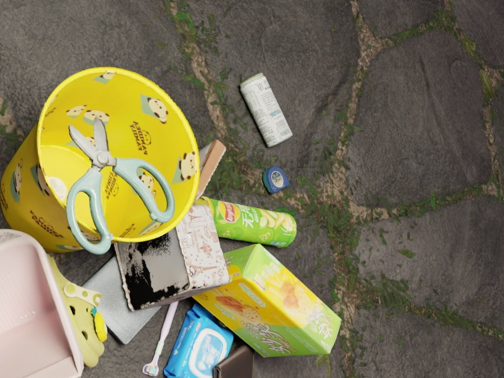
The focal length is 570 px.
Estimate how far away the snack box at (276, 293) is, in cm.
93.3
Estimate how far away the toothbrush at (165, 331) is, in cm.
98.2
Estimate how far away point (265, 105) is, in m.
1.151
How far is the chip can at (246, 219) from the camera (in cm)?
108.3
